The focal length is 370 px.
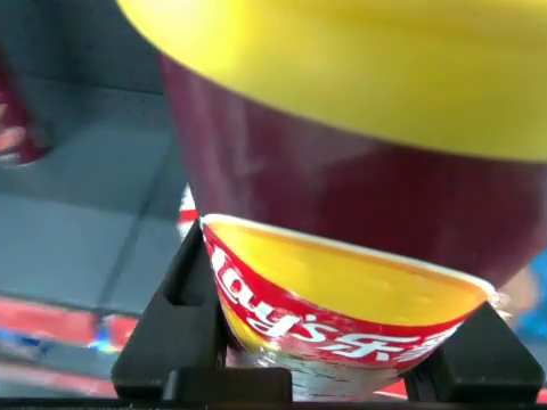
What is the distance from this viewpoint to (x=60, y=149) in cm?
54.0

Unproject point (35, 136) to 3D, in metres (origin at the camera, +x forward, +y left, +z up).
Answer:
(0.507, 0.322, 0.094)

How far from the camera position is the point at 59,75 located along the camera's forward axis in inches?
23.46

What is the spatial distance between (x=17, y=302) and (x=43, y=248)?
6.6 cm

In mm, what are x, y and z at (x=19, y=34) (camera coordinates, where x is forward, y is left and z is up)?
(547, 371, 250)

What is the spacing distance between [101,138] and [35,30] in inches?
7.07

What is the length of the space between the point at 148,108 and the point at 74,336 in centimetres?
33.9

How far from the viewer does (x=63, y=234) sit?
45.7 cm

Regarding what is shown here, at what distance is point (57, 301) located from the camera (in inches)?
15.90

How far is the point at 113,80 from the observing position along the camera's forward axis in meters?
0.59

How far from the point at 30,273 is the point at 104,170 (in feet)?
0.54

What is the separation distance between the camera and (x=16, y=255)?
0.44 metres

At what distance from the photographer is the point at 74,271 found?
0.43m

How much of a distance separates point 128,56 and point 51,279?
329 millimetres

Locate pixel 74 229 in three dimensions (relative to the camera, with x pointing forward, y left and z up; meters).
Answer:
(0.460, 0.244, -0.030)

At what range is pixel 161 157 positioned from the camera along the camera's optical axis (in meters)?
0.53

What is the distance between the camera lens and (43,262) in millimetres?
433

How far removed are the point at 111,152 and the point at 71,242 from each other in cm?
15.0
